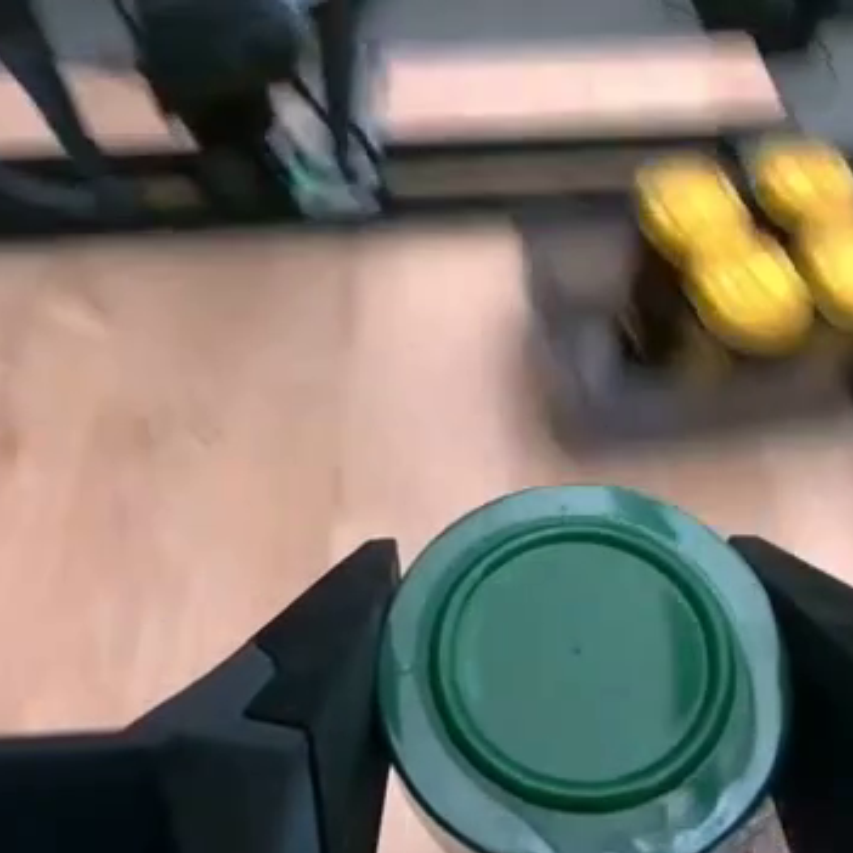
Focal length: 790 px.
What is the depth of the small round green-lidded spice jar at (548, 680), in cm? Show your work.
Physical size ≈ 4.5 cm
Endpoints: (380, 680), (788, 680)
Size in the image = 788 - 380 = 408 px
Distance = focal length × physical size / size in the image = 790 × 4.5 / 408 = 8.7 cm
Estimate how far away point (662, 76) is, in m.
0.616
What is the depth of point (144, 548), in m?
0.405
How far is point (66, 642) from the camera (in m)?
0.378
